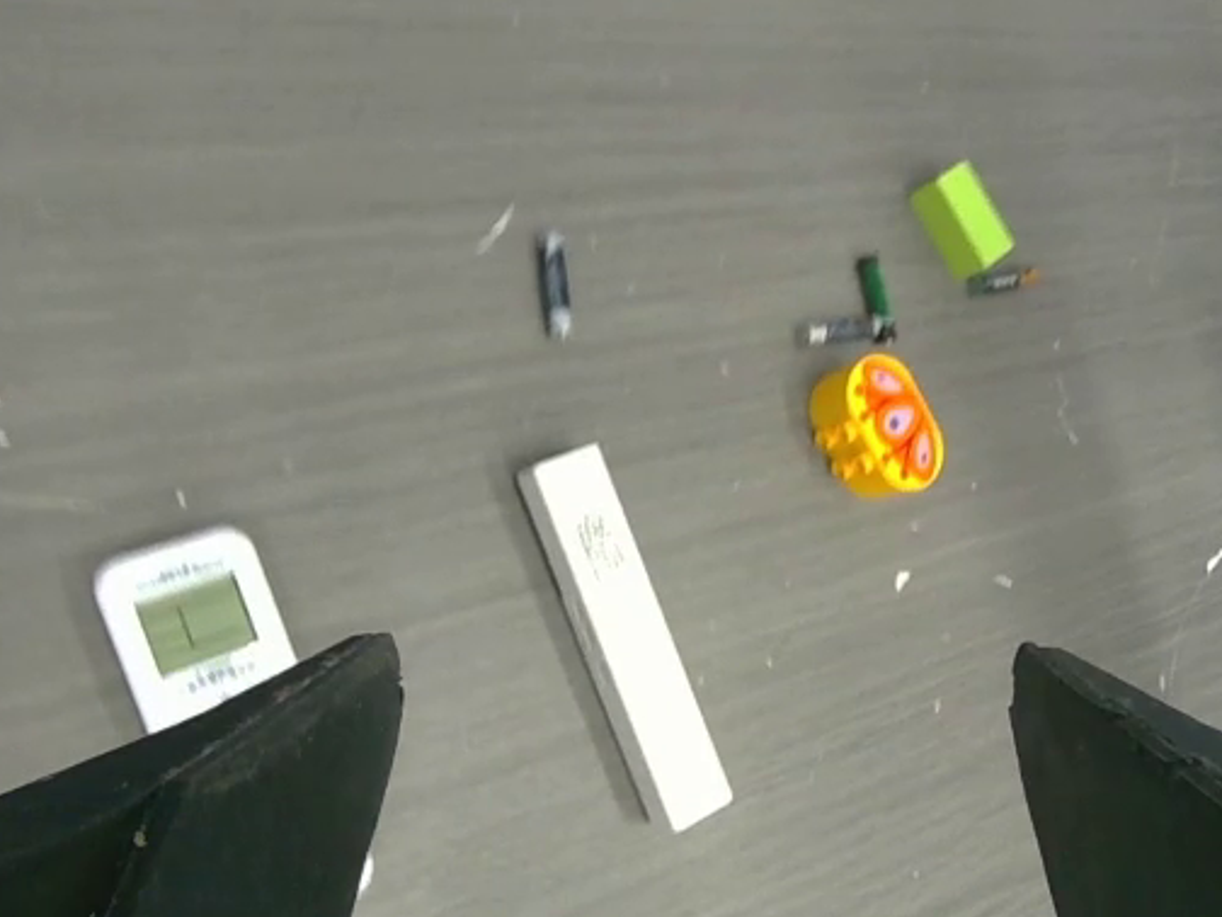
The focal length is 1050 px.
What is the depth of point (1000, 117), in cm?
57.1
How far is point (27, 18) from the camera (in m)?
0.35
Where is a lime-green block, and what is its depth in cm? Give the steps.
Pixel: (951, 204)
Edges: (937, 178), (989, 266)
Size in the image = √((989 - 937)² + (266 - 178)²) = 102 px
Physical size ≈ 5.0 cm
Depth = focal length × physical size / size in the image = 1050 × 5.0 / 102 = 51.5 cm
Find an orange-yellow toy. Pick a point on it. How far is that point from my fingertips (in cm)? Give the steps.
Where the fingertips would meet: pixel (698, 653), depth ≈ 14.9 cm
Orange-yellow toy: pixel (874, 418), depth ≈ 46.6 cm
Ahead = object depth - fingertip depth = 46.6 - 14.9 = 31.7 cm
Right of the fingertips ≈ 7.1 cm
Down from the fingertips ≈ -6.5 cm
Straight-line distance = √(ahead² + right² + down²) = √(31.7² + 7.1² + (-6.5)²) = 33.1 cm
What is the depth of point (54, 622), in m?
0.34
